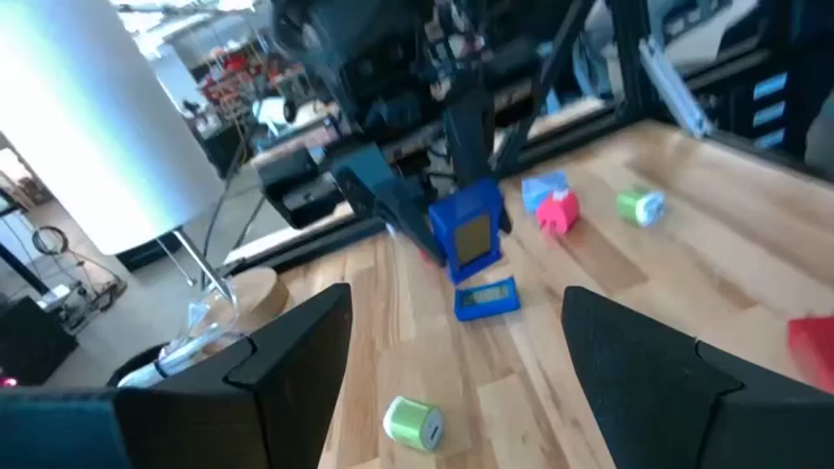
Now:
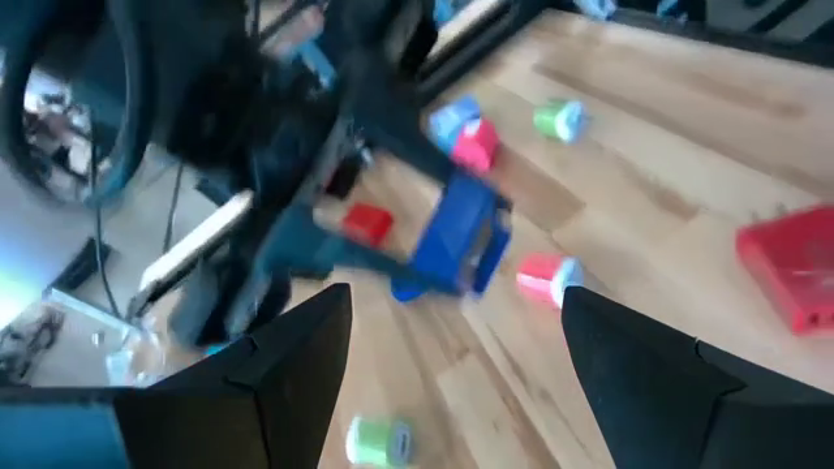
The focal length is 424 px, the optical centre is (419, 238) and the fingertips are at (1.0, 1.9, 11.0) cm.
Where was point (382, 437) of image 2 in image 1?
[418, 419]
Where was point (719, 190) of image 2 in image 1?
[782, 291]
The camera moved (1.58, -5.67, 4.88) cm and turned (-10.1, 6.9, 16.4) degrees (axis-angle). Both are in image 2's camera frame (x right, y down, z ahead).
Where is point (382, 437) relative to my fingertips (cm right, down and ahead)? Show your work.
Same point in image 1: (418, 419)
Lens distortion: small
Without the rotation = (418, 419) rotated by (10.1, -6.9, -16.4) degrees = (407, 337)
Shift in y = 337 − 437 = -100 px
Pixels from centre = 337 − 238 = 99 px
Depth = (focal length × move down − pixels from centre × move ahead) ÷ shift = (424 × (-5.67) − 99 × 4.88) ÷ (-100) = (-2404.08 − 483.12) ÷ (-100) = -2887.2 ÷ (-100) = 28.9 cm
Right of the camera = (x − centre x) × depth ÷ focal length = (382 − 419) × 28.9 ÷ 424 = -2.5 cm
Down from the camera = (y − centre y) × depth ÷ focal length = (437 − 238) × 28.9 ÷ 424 = 13.6 cm
From the fingertips = (right, down, depth) − fingertips = (-2.5, 13.6, 28.9) − (1.0, 1.9, 11.0) = (-3.5, 11.7, 17.9) cm
Is that point where the fingertips would close? no
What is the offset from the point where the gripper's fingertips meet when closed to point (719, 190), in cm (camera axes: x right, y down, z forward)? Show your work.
Same point in image 1: (782, 291)
Lens distortion: small
Without the rotation = (782, 291) rotated by (10.1, -6.9, -16.4) degrees = (696, 126)
Shift in y = 126 − 190 = -64 px
Pixels from centre = 126 − 238 = -112 px
Depth = (focal length × move down − pixels from centre × move ahead) ÷ shift = (424 × (-5.67) − (-112) × 4.88) ÷ (-64) = (-2404.08 − (-546.56)) ÷ (-64) = -1857.52 ÷ (-64) = 29.0 cm
Right of the camera ≈ 20.9 cm
Down from the camera ≈ -3.3 cm
From the fingertips = (right, down, depth) − fingertips = (20.9, -3.3, 29.0) − (1.0, 1.9, 11.0) = (19.9, -5.2, 18.0) cm
Is that point where the fingertips would close? no
